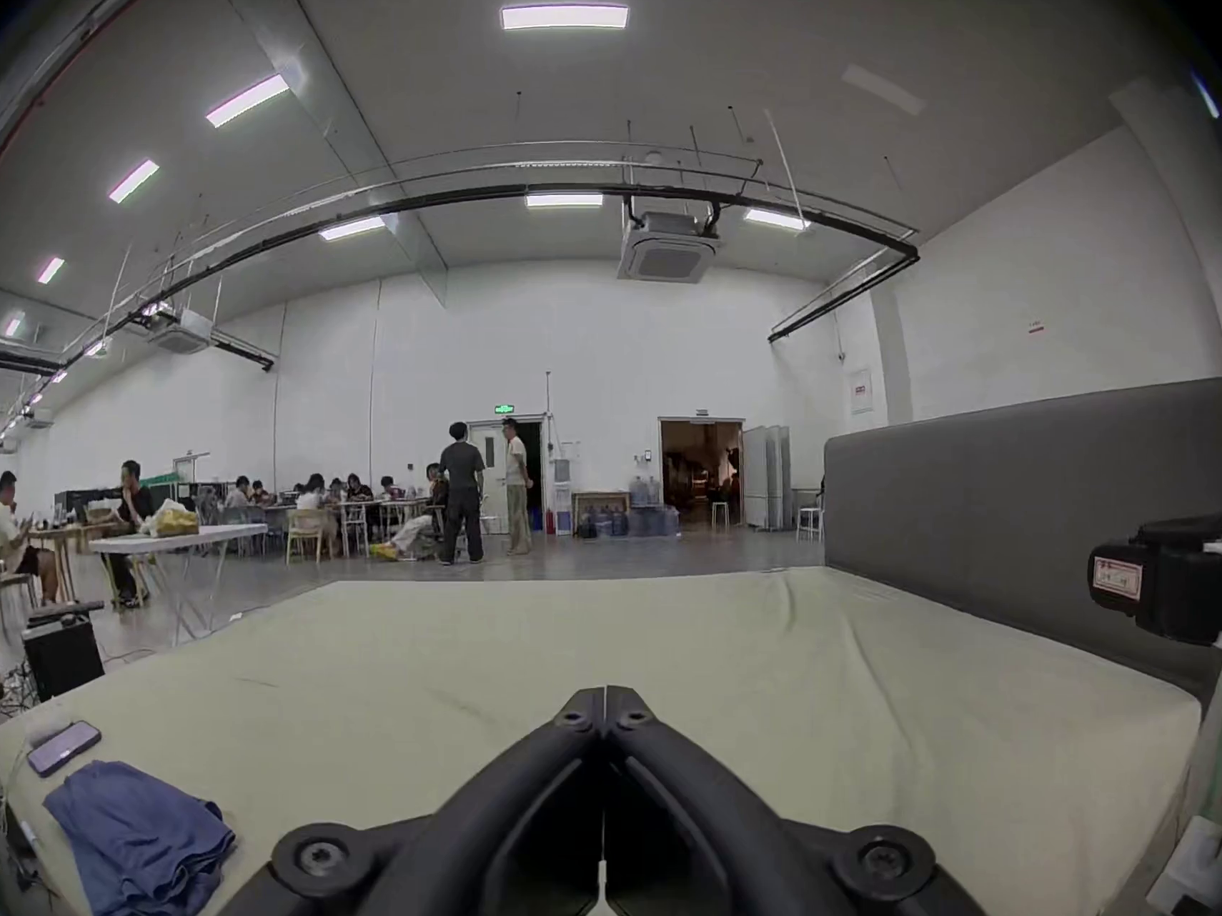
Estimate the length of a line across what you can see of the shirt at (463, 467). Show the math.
Physical size: about 65.8 cm
Edges: (454, 442), (473, 495)
Size in the image = sqrt((473 - 454)^2 + (495 - 442)^2) = 56 px
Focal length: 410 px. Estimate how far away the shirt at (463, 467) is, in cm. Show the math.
Depth = focal length * physical size / size in the image = 410 * 65.8 / 56 = 481.8 cm
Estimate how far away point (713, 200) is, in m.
3.160
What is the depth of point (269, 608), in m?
0.988
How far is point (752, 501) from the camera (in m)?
6.929
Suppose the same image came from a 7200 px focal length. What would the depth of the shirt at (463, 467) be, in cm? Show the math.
Depth = focal length * physical size / size in the image = 7200 * 65.8 / 56 = 8460.0 cm
